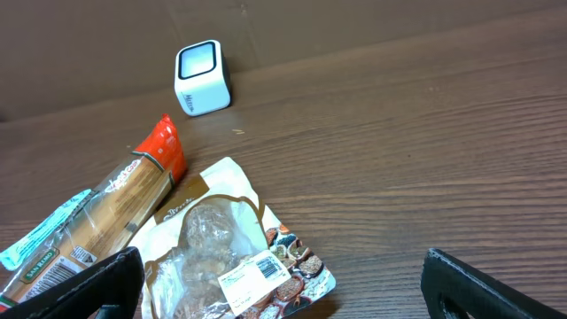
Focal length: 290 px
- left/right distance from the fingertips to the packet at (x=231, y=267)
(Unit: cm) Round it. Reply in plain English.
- The lateral offset of the packet at (x=231, y=267) from the gripper fingertips is 4 cm left.
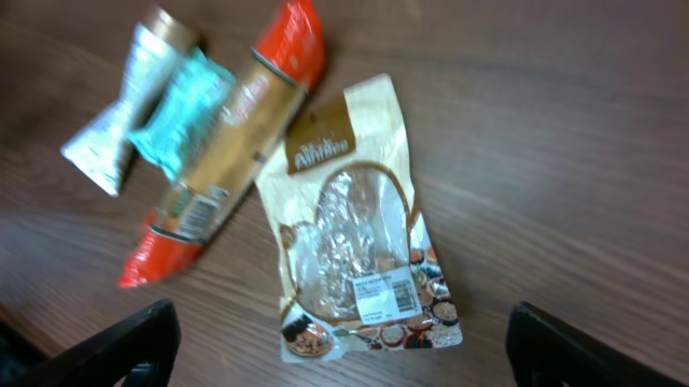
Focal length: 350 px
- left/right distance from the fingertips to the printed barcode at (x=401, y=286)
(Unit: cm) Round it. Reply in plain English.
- The lateral offset of the printed barcode at (x=401, y=286) from the gripper fingertips is 5 cm right.
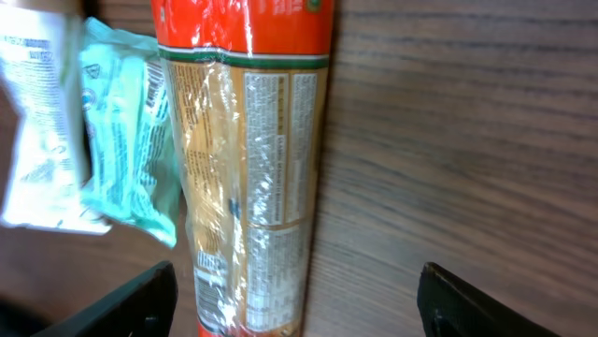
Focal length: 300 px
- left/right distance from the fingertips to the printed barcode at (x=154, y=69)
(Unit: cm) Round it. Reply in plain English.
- The lateral offset of the printed barcode at (x=154, y=69) from the gripper fingertips is 7 cm left.
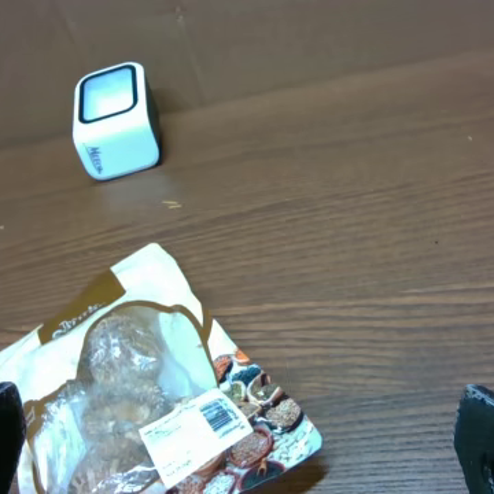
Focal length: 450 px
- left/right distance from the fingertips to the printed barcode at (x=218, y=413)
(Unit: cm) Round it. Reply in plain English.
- The lateral offset of the printed barcode at (x=218, y=413) from the gripper fingertips is 1 cm left.
